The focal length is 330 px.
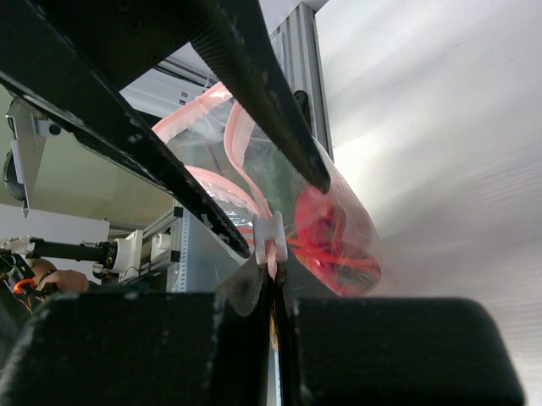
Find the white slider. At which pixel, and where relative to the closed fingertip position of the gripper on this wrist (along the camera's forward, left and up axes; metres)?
(271, 233), offset (-0.022, 0.000, 0.006)

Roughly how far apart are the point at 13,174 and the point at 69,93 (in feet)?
2.200

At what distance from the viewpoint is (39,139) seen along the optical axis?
2.480 feet

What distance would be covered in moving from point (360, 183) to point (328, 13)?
343 millimetres

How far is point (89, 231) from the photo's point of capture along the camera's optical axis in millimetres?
2037

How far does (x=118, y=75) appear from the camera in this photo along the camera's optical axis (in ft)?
0.431

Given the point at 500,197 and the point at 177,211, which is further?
the point at 177,211

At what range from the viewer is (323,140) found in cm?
51.7

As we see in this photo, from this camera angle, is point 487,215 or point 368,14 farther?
point 368,14

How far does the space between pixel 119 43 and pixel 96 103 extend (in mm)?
51

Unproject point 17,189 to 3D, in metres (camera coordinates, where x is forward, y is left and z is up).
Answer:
(0.606, 0.477, 0.031)

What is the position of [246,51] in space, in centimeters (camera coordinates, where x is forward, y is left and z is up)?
(9.3, 0.8, 4.4)

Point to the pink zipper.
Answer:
(241, 144)

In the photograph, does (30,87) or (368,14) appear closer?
(30,87)

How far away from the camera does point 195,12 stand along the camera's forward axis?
9.4 cm

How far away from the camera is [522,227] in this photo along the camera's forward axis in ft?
0.951

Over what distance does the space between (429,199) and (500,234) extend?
8.1 centimetres

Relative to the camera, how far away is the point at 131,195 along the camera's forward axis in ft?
7.172

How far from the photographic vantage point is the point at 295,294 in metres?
0.083
